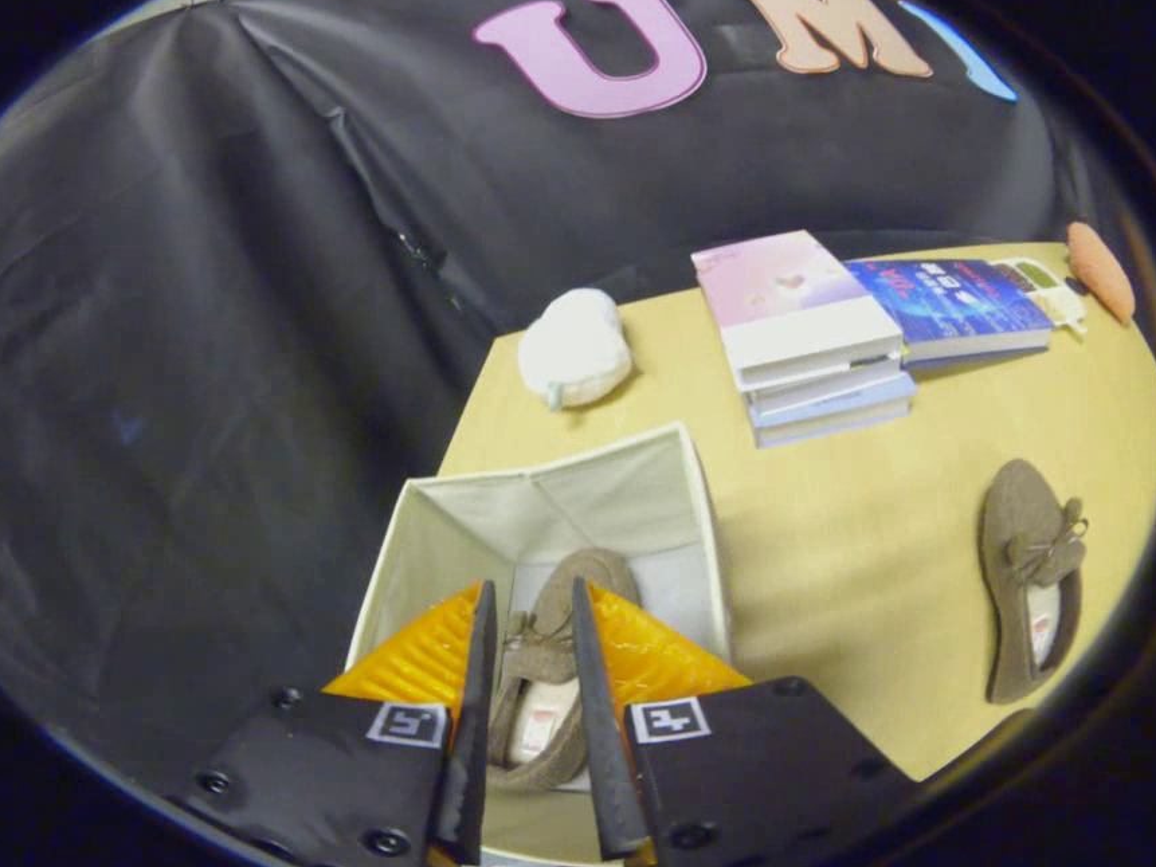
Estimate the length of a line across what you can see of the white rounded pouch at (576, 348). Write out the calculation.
Real span ≈ 12.6 cm
Edge pixels: (519, 368), (623, 333)
Span in the image = sqrt((623 - 519)^2 + (368 - 333)^2) = 110 px
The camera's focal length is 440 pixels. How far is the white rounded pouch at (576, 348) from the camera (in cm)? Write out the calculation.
Distance from the camera = focal length * real span / span in the image = 440 * 12.6 / 110 = 50.4 cm
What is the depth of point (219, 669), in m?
0.352
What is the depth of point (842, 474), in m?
0.324
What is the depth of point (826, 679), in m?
0.215
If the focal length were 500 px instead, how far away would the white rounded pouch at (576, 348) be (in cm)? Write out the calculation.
Distance from the camera = focal length * real span / span in the image = 500 * 12.6 / 110 = 57.3 cm
